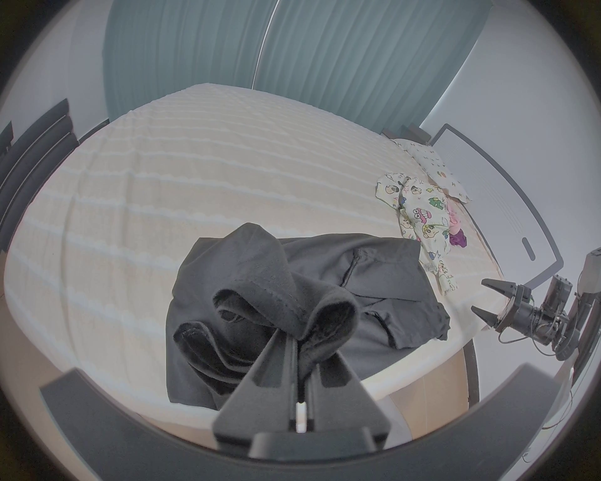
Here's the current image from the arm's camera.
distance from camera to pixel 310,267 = 21.3 cm
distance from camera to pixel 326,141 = 53.9 cm
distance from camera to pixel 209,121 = 38.3 cm
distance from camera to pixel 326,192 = 34.2 cm
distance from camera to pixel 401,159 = 84.3 cm
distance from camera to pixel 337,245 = 24.4 cm
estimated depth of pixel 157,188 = 21.0 cm
